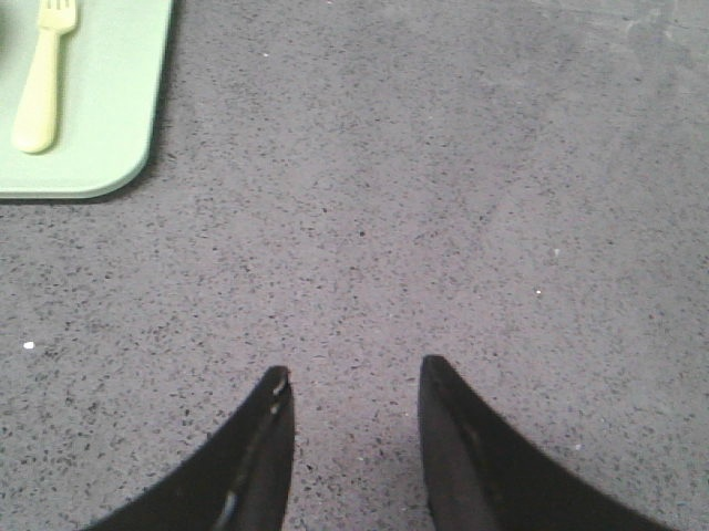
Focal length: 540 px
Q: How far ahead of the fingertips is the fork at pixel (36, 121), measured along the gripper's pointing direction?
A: 0.24m
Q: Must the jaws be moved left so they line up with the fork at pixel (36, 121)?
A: yes
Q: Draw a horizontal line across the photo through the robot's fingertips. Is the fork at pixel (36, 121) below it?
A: no
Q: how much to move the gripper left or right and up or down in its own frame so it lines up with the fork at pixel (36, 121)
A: 0.20m to the left and 0.03m up
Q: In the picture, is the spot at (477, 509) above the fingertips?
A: no
